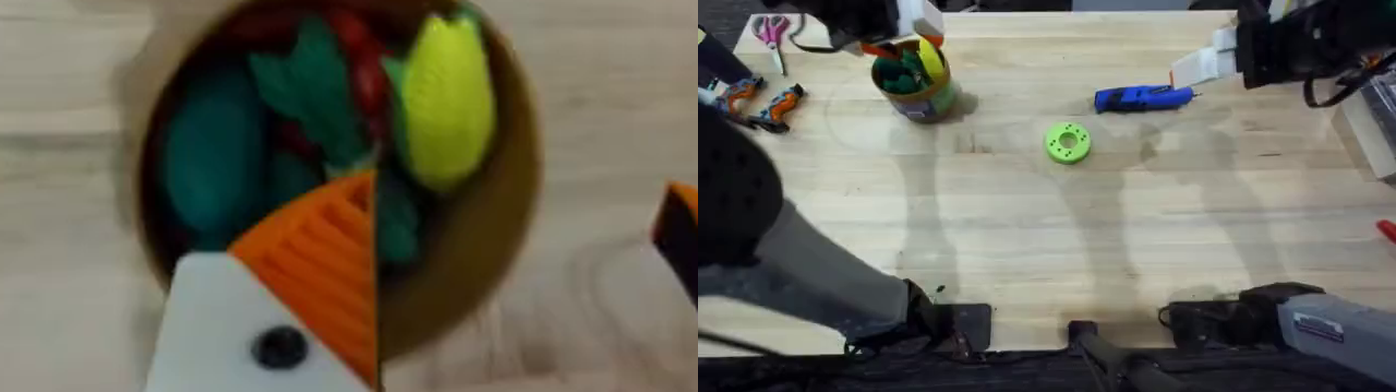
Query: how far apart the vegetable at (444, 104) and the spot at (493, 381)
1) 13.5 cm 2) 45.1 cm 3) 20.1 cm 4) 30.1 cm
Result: 3
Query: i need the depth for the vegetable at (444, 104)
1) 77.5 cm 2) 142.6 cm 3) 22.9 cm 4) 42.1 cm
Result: 3
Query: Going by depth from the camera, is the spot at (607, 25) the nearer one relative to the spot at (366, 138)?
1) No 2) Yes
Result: 1
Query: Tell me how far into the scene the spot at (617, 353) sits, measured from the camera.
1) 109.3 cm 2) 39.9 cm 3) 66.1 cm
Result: 2
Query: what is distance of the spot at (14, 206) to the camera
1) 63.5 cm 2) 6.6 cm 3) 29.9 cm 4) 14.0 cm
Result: 3
